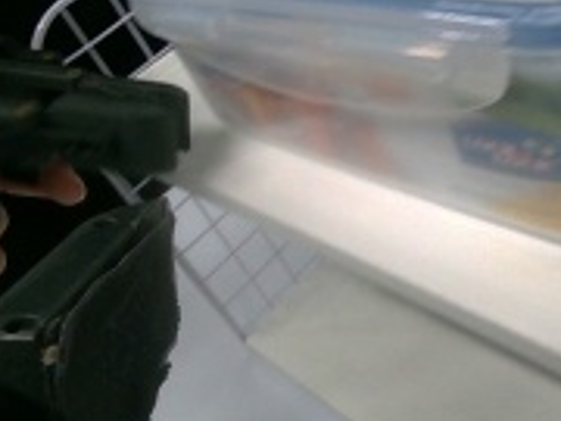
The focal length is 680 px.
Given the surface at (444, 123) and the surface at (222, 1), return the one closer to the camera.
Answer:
surface at (444, 123)
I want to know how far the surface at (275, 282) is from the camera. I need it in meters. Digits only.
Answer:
0.505
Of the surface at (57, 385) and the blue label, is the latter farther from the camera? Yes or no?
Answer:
Yes
